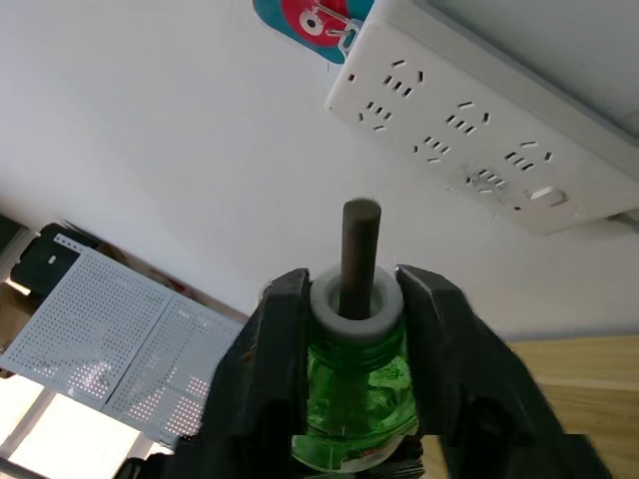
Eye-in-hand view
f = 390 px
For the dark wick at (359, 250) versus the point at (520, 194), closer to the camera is the dark wick at (359, 250).
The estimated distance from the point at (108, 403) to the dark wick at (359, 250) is 58.5 in.
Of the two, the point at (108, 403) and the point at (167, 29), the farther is the point at (108, 403).
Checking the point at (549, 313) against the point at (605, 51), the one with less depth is the point at (605, 51).
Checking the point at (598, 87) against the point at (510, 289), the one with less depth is the point at (598, 87).
